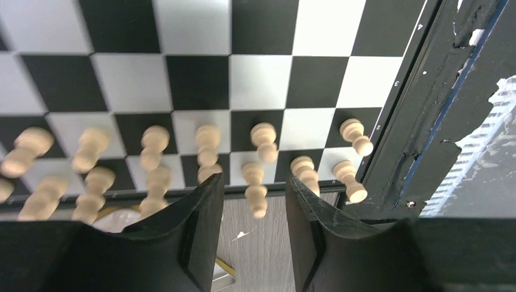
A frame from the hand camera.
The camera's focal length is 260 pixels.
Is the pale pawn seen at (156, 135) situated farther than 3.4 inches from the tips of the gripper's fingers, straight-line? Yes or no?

No

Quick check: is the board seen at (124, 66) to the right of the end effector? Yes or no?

No

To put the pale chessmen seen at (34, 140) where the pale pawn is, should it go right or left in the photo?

Right

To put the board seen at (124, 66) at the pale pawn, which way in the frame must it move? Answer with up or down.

Down

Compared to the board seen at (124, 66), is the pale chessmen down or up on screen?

Down

